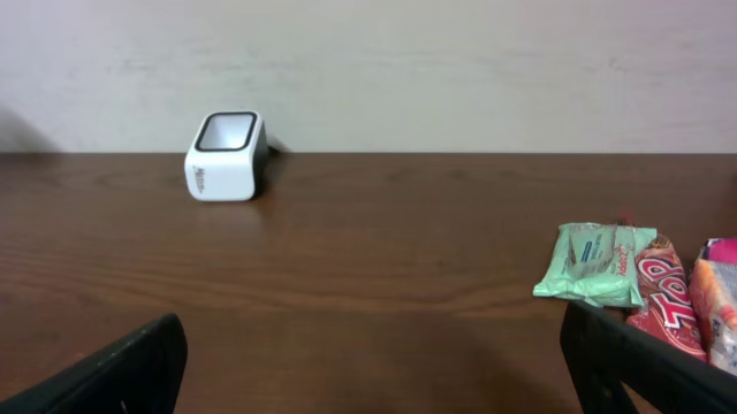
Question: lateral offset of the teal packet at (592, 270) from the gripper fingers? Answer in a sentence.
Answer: Centering the tool tip on the teal packet at (592, 270) calls for a sideways translation of 194 millimetres to the right.

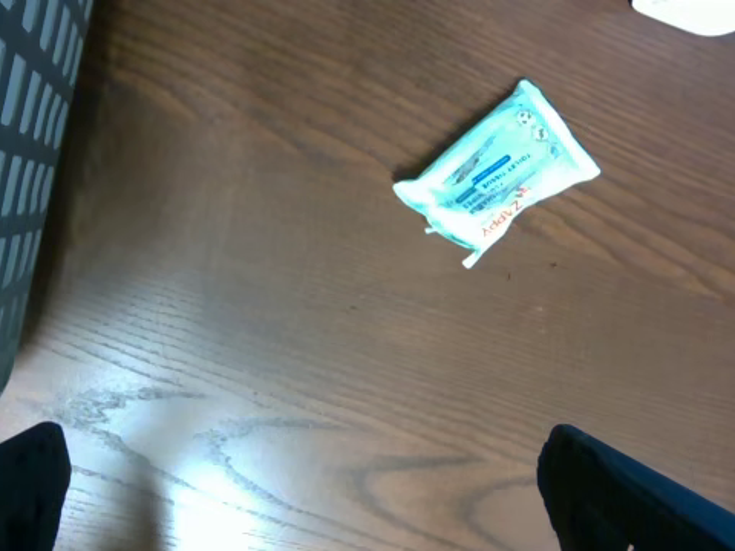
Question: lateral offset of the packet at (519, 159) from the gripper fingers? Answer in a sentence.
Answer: Centering the tool tip on the packet at (519, 159) calls for a sideways translation of 152 millimetres to the right.

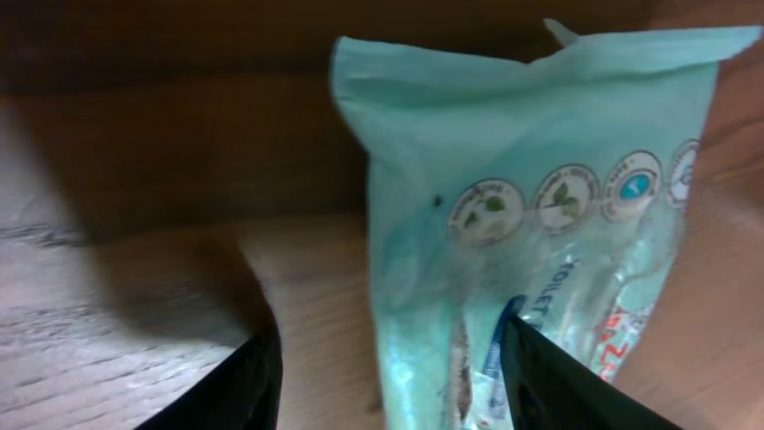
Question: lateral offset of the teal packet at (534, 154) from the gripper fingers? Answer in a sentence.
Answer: Centering the tool tip on the teal packet at (534, 154) calls for a sideways translation of 38 millimetres to the right.

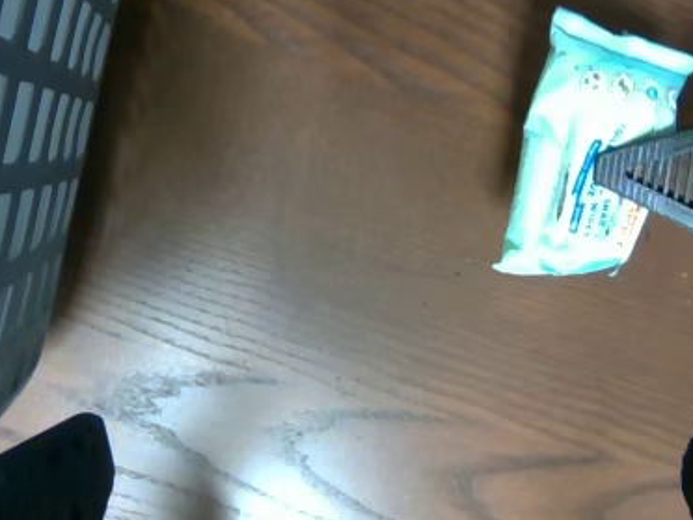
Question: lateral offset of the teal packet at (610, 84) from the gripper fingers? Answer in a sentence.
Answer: Centering the tool tip on the teal packet at (610, 84) calls for a sideways translation of 104 millimetres to the right.

